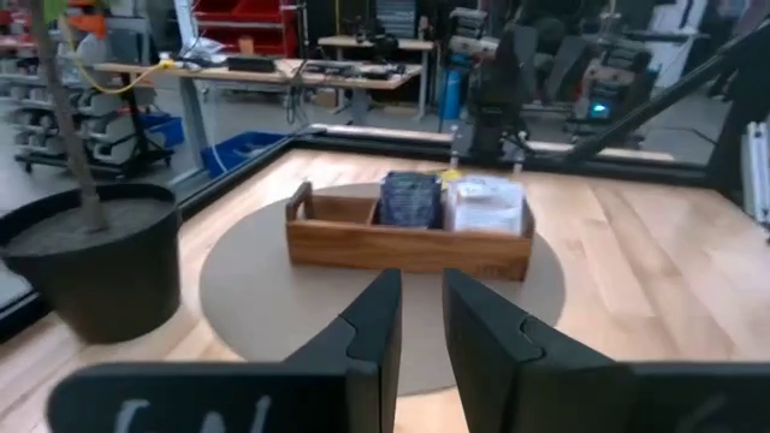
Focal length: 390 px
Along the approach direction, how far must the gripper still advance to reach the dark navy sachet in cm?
30.7 cm

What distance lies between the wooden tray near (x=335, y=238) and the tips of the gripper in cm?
28.3 cm

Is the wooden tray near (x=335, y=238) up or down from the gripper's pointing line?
down

